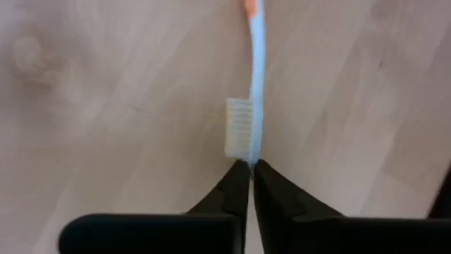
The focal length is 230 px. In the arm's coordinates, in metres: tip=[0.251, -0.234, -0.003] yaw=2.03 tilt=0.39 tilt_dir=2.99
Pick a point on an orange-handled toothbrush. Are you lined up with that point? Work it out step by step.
Orange-handled toothbrush: at (254, 84)
Where the gripper would land: (246, 167)
Gap right in the picture: about 0.003 m
Gap up in the picture: about 0.041 m
Picture right, in the arm's axes = (cos(yaw), sin(yaw)) = (cos(2.03), sin(2.03)) = (-0.443, 0.896)
Picture up, in the arm's axes = (-sin(yaw), cos(yaw)) = (-0.896, -0.443)
Move = gap right * picture right + gap up * picture up = 0.003 * (-0.443, 0.896) + 0.041 * (-0.896, -0.443) = (-0.038, -0.015) m
New position = tip + move = (0.251, -0.234) + (-0.038, -0.015) = (0.213, -0.249) m
Distance to move = sqrt((-0.038)^2 + (-0.015)^2) = 0.041 m
Lined up (within 0.02 m)? 0.041 >= 0.02, so no
